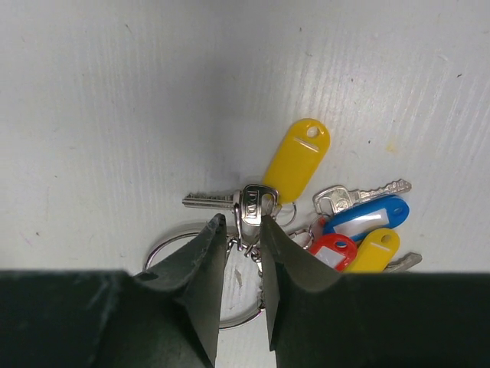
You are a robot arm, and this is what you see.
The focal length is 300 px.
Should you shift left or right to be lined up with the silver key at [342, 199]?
Right
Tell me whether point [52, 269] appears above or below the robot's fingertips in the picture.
Below
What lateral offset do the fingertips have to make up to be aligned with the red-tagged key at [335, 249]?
0.051 m right
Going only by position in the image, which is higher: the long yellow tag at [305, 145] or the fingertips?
The long yellow tag at [305, 145]
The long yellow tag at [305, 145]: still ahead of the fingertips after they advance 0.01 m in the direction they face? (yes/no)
Yes
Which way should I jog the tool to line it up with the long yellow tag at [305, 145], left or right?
Right
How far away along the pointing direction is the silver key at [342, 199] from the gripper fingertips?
About 0.019 m
